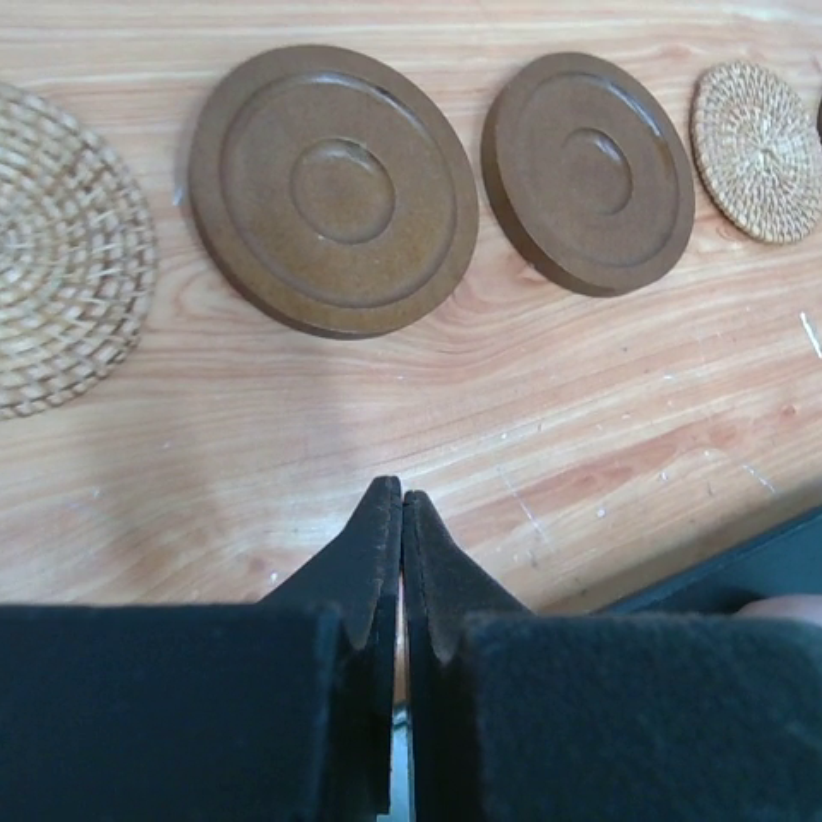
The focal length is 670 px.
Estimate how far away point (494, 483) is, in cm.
26.5
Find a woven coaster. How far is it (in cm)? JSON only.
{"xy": [4, 256], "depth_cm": 20.2}
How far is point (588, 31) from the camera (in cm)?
31.6
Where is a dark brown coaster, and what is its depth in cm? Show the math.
Position in the image: (586, 170)
Edge pixels: (531, 64), (642, 284)
Size in the image = √((642 − 531)² + (284 − 64)²) = 246 px
Real size ≈ 10.6 cm
Depth = focal length × real size ÷ size in the image = 670 × 10.6 ÷ 246 = 28.9 cm
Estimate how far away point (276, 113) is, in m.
0.238
